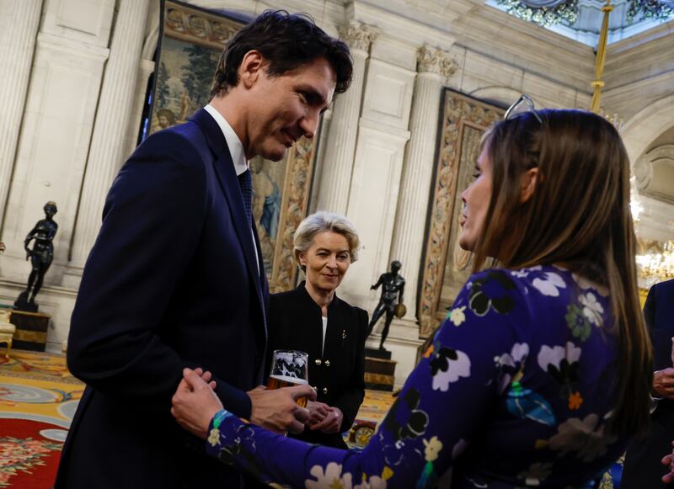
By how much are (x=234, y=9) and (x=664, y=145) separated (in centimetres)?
1149

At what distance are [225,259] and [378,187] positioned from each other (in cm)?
1111

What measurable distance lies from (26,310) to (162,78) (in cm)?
424

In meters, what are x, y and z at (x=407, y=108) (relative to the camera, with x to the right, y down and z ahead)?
(1.39, -2.70, 12.67)

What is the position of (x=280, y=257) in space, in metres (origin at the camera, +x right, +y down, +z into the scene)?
(-1.00, 0.23, 11.45)

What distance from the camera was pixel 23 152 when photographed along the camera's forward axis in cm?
986

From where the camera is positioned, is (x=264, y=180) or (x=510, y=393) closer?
(x=510, y=393)

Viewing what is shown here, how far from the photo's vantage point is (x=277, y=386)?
61.0 inches

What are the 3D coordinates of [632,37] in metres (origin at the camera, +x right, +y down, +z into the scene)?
(6.51, -4.57, 14.12)

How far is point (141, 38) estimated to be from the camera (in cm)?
1077

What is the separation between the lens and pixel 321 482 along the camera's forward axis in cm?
103

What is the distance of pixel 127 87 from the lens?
1051cm

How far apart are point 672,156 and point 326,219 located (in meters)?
16.5

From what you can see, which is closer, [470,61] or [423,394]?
[423,394]

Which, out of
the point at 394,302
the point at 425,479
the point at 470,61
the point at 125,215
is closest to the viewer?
the point at 425,479

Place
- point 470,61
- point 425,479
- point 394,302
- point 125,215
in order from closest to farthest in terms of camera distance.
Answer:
point 425,479 → point 125,215 → point 394,302 → point 470,61

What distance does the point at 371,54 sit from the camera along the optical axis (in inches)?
482

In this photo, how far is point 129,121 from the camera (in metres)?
11.0

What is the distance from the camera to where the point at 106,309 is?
117cm

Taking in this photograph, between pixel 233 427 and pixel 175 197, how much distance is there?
0.45 metres

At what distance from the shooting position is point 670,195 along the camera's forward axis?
1700 cm

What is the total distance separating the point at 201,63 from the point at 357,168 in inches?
133
